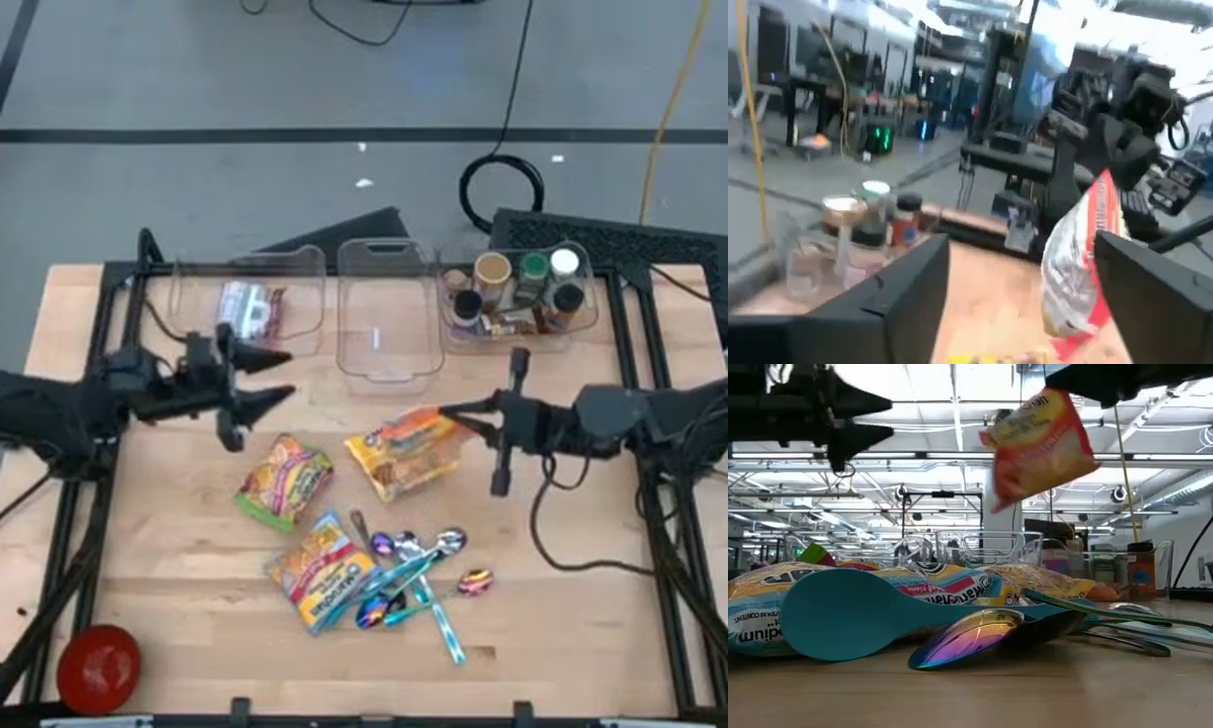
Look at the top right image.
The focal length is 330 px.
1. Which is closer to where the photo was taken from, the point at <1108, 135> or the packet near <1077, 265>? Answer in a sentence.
The packet near <1077, 265> is closer.
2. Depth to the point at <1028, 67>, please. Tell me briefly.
980 mm or so.
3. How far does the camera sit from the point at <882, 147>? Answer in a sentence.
The depth is 4777 mm.
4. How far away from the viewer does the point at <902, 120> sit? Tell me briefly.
Approximately 5193 mm.
